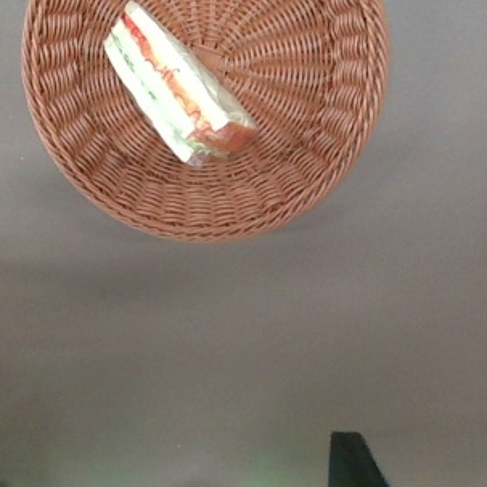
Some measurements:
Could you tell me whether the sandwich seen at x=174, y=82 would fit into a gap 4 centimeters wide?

no

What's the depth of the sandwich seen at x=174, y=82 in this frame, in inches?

approx. 18.2 inches

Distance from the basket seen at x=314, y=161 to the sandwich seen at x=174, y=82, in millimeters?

approx. 151 millimeters

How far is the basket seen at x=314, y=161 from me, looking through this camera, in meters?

approx. 0.543 meters

